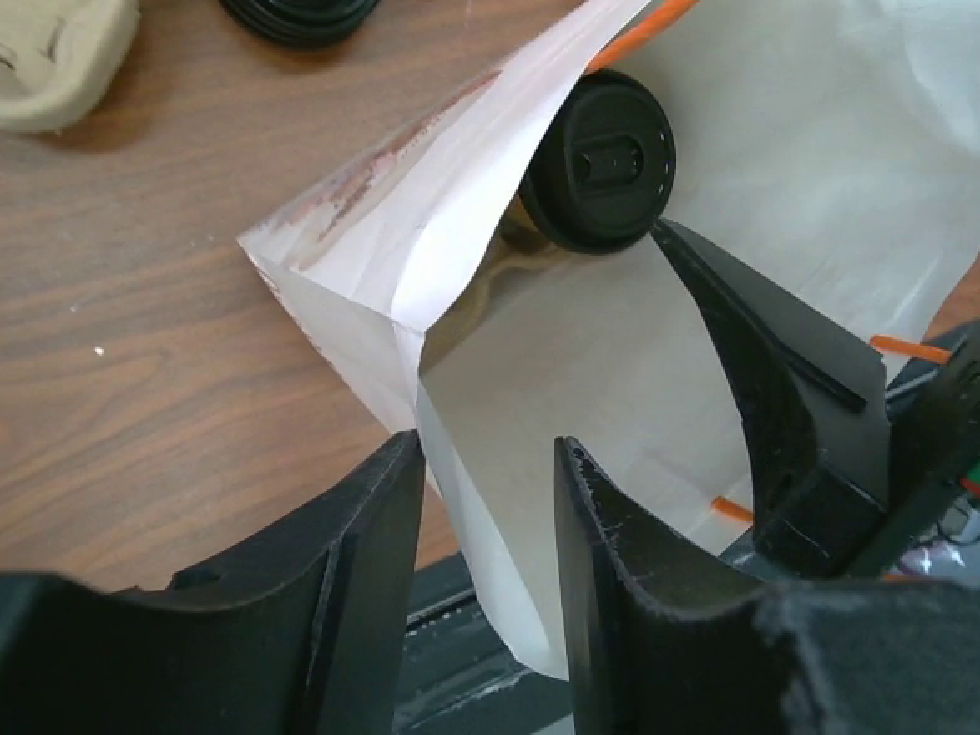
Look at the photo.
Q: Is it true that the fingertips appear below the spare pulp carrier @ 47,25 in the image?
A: yes
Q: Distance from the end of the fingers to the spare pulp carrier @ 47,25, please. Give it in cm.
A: 33.0 cm
